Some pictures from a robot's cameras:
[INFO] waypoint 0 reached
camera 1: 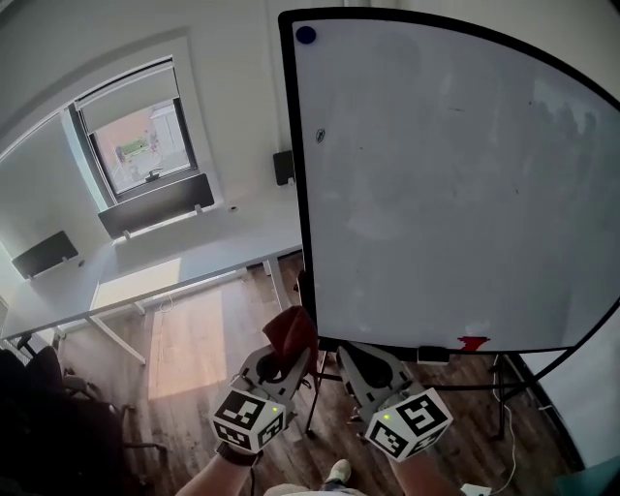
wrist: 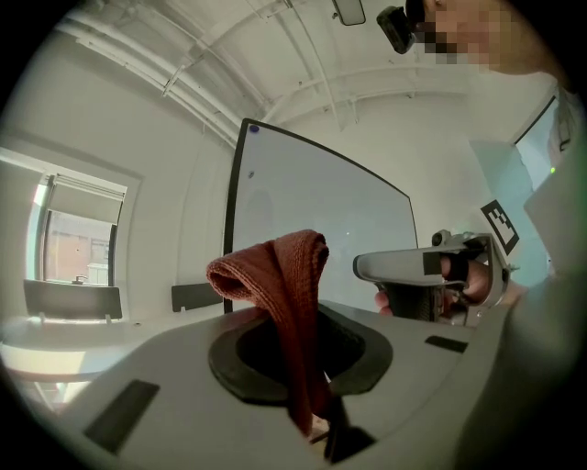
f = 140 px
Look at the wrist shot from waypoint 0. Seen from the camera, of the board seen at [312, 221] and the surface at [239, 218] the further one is the board seen at [312, 221].
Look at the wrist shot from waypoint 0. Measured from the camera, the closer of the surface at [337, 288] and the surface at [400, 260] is the surface at [400, 260].
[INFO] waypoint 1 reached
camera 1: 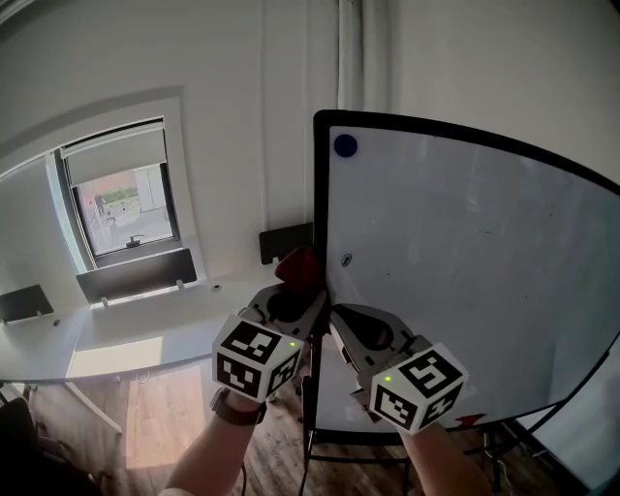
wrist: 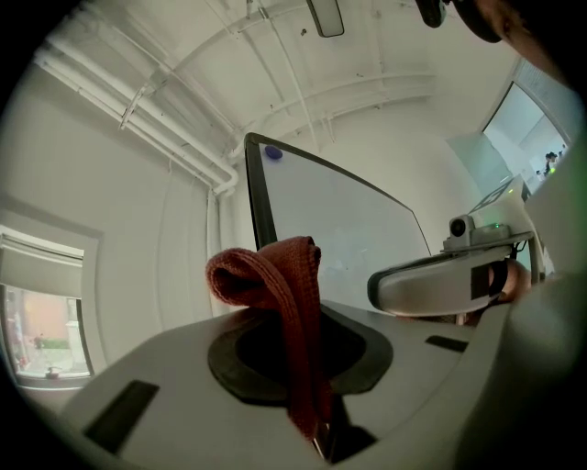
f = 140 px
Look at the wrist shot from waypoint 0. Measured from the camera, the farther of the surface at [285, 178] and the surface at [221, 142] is the surface at [221, 142].
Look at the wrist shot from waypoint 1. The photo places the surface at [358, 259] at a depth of 18.6 cm.
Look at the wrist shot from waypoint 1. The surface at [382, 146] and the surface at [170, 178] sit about 249.4 cm from each other.
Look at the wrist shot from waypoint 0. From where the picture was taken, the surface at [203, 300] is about 114.5 cm away.
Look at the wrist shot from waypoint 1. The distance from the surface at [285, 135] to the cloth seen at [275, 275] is 252.2 cm.
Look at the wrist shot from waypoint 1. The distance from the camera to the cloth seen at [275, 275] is 8.3 cm.
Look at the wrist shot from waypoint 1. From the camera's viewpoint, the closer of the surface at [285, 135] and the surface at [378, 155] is the surface at [378, 155].
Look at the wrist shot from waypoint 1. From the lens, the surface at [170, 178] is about 109.8 cm away.
